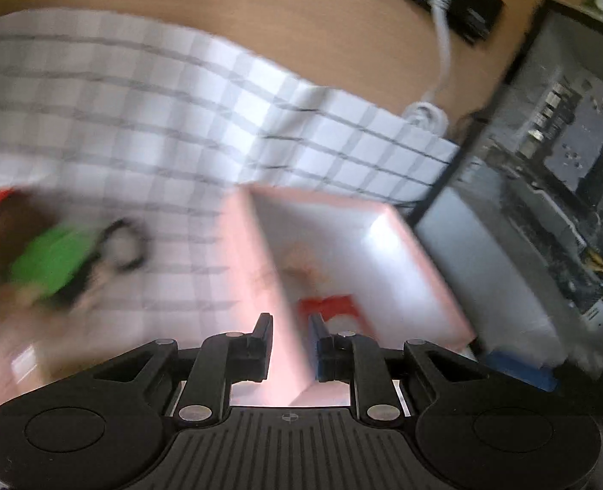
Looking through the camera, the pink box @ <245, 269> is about 26 cm away.
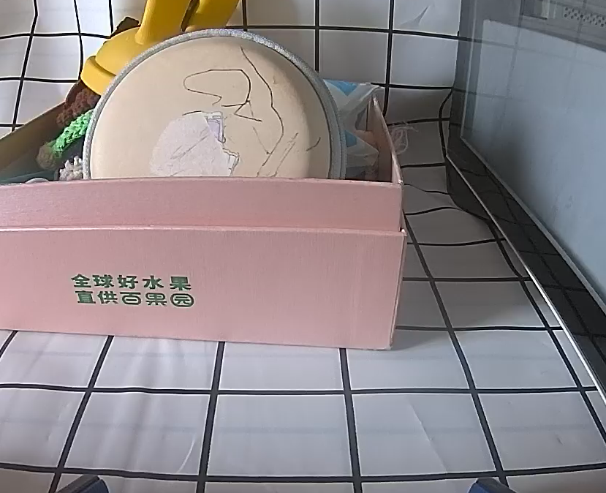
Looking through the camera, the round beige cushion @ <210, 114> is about 21 cm away.
